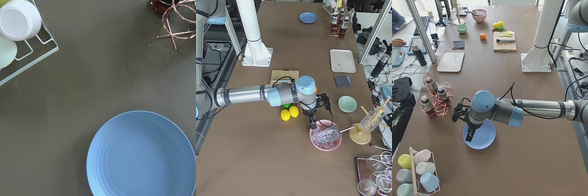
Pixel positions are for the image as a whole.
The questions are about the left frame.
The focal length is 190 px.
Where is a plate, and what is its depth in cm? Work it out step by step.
Pixel: (141, 155)
Endpoints: (87, 153), (194, 153)
Span in the image = 194 − 87 = 107 px
True span ≈ 22.4 cm
Depth = focal length × true span ÷ span in the image = 190 × 22.4 ÷ 107 = 39.8 cm
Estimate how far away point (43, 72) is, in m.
0.459
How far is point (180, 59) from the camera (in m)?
0.467
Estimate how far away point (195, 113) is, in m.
0.438
